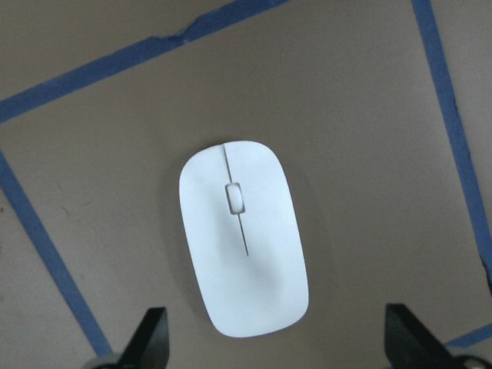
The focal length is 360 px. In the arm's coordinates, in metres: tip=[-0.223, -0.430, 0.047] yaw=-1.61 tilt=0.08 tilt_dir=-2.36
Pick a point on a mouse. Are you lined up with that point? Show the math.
Mouse: at (240, 222)
Where the gripper would land: (266, 285)
Gap right in the picture ≈ -0.013 m
Gap up in the picture ≈ 0.036 m
Picture right, in the arm's axes = (cos(yaw), sin(yaw)) = (cos(-1.61), sin(-1.61)) = (-0.039, -0.999)
Picture up, in the arm's axes = (-sin(yaw), cos(yaw)) = (0.999, -0.039)
Move = gap right × picture right + gap up × picture up = -0.013 × (-0.039, -0.999) + 0.036 × (0.999, -0.039) = (0.036, 0.012) m
New position = tip + move = (-0.223, -0.430) + (0.036, 0.012) = (-0.187, -0.418) m
Length of the move = √(0.036² + 0.012²) = 0.038 m
Lined up (within 0.02 m)? 0.038 ≥ 0.02, so no
